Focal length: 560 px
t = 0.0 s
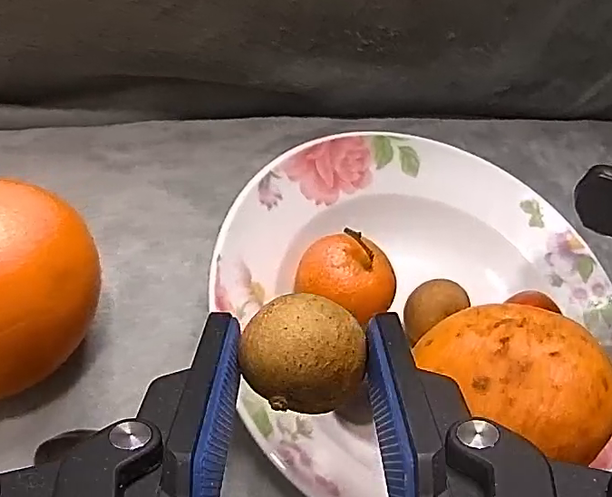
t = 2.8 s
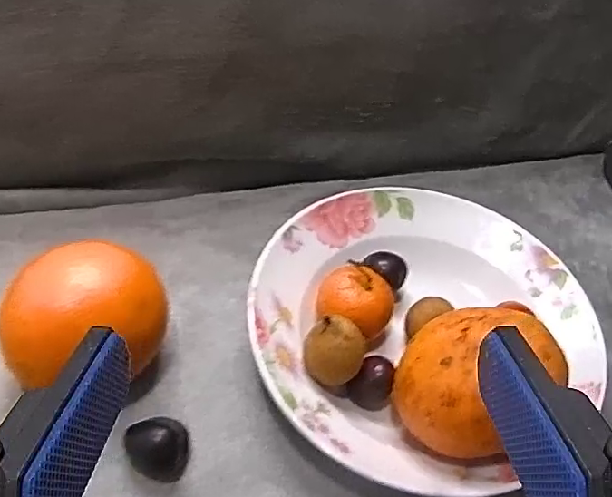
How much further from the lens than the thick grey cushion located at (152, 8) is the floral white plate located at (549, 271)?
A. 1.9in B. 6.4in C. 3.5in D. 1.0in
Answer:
A.
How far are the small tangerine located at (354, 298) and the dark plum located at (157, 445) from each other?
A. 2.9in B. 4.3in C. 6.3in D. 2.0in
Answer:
B.
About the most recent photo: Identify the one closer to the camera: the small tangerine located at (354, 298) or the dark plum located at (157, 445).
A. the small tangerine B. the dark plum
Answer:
B.
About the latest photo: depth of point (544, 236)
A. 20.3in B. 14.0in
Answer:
B.
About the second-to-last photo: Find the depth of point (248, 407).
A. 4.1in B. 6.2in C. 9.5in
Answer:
B.
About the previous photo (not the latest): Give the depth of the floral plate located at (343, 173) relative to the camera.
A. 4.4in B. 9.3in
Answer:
B.
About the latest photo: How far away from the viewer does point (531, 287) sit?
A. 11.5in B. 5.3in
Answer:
A.
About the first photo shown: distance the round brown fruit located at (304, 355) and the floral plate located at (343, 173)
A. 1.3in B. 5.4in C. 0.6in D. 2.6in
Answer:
B.
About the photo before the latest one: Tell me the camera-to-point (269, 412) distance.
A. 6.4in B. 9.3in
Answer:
A.
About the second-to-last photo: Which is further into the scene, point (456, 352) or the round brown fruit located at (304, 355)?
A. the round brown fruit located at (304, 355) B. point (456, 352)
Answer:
B.
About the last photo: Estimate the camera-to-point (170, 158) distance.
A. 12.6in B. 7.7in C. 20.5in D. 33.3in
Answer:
A.
